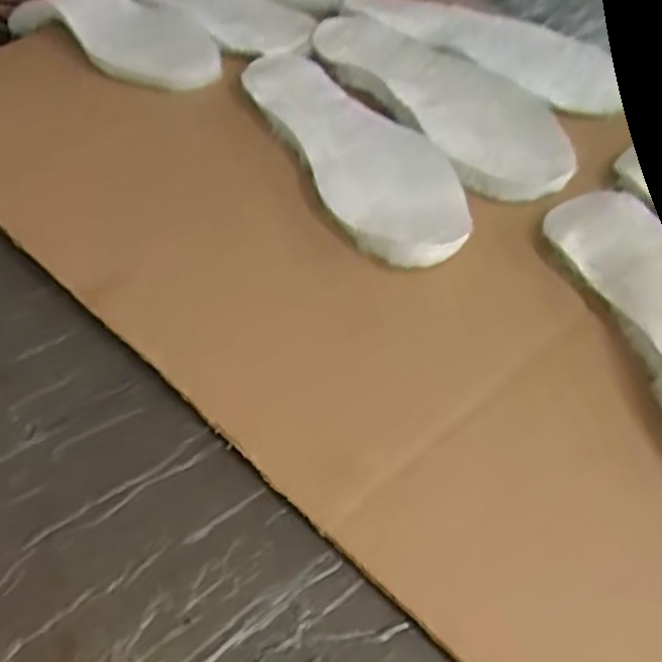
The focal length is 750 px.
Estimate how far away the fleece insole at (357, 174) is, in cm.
57.6
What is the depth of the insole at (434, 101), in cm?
61.7
